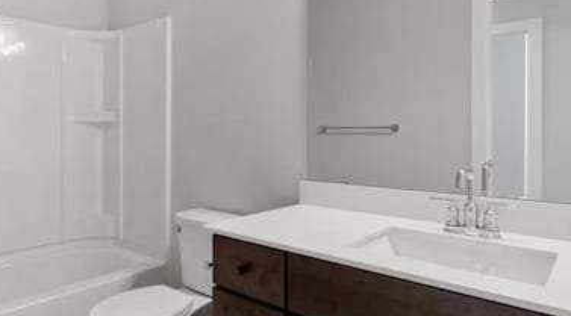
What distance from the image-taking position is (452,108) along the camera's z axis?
1494 mm

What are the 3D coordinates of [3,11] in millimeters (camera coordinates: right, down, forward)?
(-1721, -896, 2460)

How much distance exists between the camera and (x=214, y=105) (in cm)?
222

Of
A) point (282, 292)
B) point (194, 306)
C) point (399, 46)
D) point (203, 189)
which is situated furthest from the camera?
point (203, 189)

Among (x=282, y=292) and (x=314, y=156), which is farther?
(x=314, y=156)

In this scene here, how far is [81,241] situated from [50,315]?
857 mm

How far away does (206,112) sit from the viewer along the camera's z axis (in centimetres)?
226

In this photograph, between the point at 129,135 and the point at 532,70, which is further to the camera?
the point at 129,135

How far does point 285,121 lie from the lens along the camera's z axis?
1.92m

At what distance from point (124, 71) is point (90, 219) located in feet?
3.36

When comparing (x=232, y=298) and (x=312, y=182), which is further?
(x=312, y=182)

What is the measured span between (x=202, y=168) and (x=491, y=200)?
1.42 meters

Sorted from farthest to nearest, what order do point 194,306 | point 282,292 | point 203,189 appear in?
1. point 203,189
2. point 194,306
3. point 282,292

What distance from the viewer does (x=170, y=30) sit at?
243cm

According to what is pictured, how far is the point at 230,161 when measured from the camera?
7.07 feet

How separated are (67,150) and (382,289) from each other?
7.84 ft

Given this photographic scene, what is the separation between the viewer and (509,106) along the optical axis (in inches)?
54.6

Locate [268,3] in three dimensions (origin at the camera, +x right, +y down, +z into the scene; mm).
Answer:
(-82, -717, 1952)

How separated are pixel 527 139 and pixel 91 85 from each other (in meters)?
2.56

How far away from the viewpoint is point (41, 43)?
2554mm

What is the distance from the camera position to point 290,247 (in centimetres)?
120

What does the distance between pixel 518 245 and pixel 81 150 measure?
8.39 ft

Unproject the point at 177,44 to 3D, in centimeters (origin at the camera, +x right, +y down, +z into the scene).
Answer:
(-62, -66, 240)
